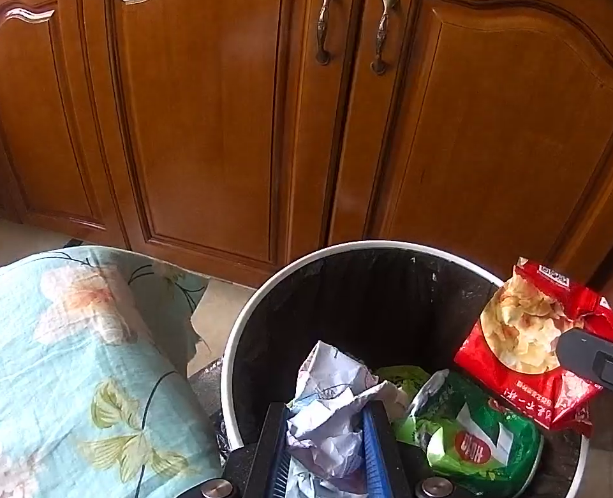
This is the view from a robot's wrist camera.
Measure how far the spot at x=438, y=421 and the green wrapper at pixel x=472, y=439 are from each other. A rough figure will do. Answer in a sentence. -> My estimate is 3 centimetres.
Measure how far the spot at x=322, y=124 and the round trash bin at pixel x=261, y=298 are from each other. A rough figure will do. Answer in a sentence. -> My estimate is 40 centimetres.
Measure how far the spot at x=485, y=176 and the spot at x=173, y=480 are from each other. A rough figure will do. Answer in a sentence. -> My estimate is 53 centimetres.
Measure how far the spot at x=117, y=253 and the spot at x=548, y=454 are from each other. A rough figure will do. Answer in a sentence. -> My estimate is 35 centimetres.
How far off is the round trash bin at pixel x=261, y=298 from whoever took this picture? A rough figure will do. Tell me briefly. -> Around 21 centimetres.
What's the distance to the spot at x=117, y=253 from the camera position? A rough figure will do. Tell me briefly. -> Approximately 31 centimetres.
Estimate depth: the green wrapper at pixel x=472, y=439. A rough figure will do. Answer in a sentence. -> It's about 20 centimetres away.
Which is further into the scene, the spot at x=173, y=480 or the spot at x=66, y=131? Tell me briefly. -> The spot at x=66, y=131, I'd say.
